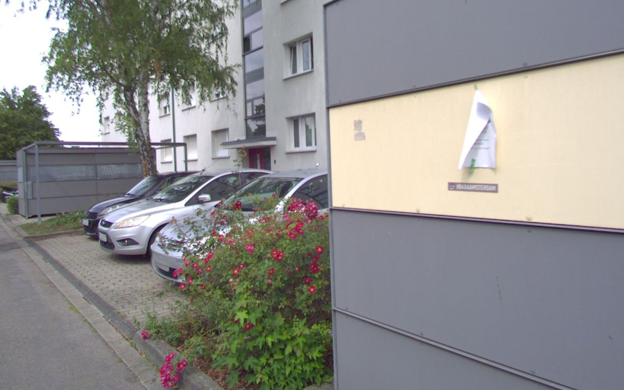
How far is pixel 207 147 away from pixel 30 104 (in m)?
19.2

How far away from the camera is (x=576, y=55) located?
143cm

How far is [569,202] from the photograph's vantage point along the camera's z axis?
1476 mm

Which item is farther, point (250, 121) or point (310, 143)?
point (250, 121)

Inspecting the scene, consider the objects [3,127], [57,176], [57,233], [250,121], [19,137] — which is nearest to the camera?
[57,233]

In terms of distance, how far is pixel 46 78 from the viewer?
26.4ft

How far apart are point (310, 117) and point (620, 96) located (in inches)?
576

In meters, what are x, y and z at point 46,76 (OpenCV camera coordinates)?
(-5.37, -2.32, 8.10)

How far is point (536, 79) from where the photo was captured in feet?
4.97

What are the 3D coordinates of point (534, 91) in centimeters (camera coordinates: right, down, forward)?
(77, -35, 151)

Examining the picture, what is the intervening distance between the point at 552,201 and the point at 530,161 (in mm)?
150

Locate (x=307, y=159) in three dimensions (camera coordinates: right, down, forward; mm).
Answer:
(-205, -1269, 15231)

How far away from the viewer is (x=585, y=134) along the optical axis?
144 cm

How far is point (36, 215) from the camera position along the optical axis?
13.7 meters

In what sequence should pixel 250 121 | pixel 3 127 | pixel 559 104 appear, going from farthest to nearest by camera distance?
pixel 3 127, pixel 250 121, pixel 559 104

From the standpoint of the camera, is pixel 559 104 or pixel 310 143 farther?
pixel 310 143

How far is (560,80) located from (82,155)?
16.0m

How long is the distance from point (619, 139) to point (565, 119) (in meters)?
0.16

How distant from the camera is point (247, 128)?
723 inches

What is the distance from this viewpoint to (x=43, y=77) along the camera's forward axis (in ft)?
26.9

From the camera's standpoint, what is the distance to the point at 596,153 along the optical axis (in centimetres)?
146

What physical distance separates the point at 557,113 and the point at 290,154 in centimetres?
1457

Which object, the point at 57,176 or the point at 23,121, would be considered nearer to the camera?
the point at 57,176
